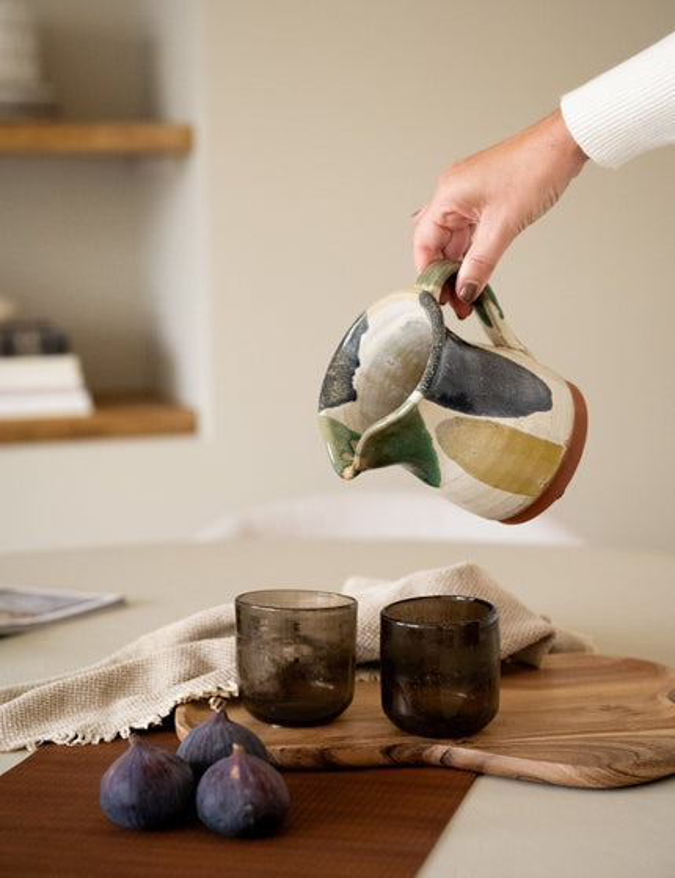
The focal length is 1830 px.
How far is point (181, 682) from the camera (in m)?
1.246
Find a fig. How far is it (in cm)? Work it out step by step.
Pixel: (242, 797)
Edges: (198, 784), (288, 808)
Span in the image = sqrt((288 - 198)^2 + (808 - 784)^2) = 93 px
Actual span: about 5.2 cm
Depth = focal length * actual span / span in the image = 1830 * 5.2 / 93 = 102.3 cm
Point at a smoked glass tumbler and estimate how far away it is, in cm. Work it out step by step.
Pixel: (440, 665)
Edges: (438, 596), (443, 737)
Span in the image = sqrt((443 - 438)^2 + (737 - 596)^2) = 141 px
Actual span: about 8.8 cm
Depth = focal length * actual span / span in the image = 1830 * 8.8 / 141 = 114.2 cm
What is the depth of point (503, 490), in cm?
117.6
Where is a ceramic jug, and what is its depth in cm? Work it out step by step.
Pixel: (451, 404)
Edges: (338, 347), (573, 470)
Span in the image = sqrt((573 - 338)^2 + (470 - 347)^2) = 265 px
Actual span: about 17.1 cm
Depth = focal length * actual span / span in the image = 1830 * 17.1 / 265 = 118.1 cm
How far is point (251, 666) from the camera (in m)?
1.166
